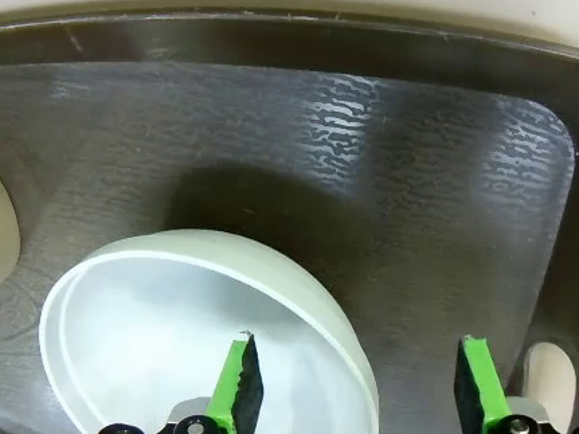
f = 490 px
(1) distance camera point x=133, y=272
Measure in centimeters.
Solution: It's 16.3 cm away.
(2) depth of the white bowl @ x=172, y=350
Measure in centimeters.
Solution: Approximately 17.9 cm.
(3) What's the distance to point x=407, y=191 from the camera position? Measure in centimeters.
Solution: The camera is 15.5 cm from point x=407, y=191.
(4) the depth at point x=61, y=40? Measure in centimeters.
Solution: Maybe 14.6 cm.
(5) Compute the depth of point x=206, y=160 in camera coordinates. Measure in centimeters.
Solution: I'd estimate 16.7 cm.
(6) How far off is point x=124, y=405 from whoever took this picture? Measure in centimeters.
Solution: 16.9 cm or so.
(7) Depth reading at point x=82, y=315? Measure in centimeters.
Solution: The camera is 15.7 cm from point x=82, y=315.
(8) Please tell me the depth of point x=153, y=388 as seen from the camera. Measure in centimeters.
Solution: Around 17.6 cm.
